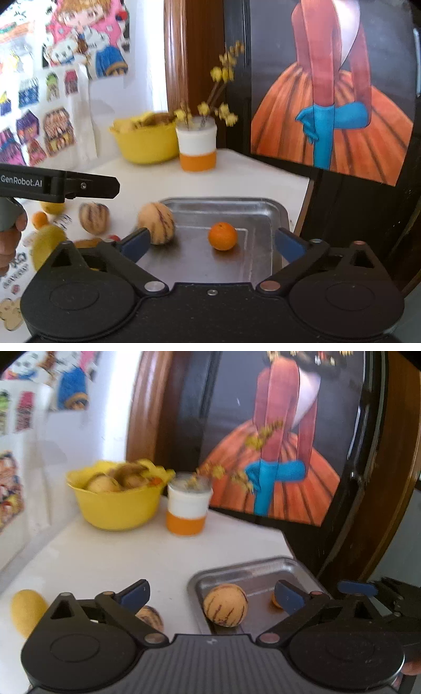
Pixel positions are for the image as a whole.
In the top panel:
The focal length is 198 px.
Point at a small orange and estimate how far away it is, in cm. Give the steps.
Pixel: (222, 235)
Endpoints: (207, 237), (237, 237)
Apparent span = 237 − 207 = 30 px
Physical span ≈ 3.4 cm
Depth = focal length × physical span ÷ apparent span = 198 × 3.4 ÷ 30 = 22.4 cm
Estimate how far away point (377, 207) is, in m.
0.541
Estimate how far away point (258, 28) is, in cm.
48.3
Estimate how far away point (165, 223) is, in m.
0.224
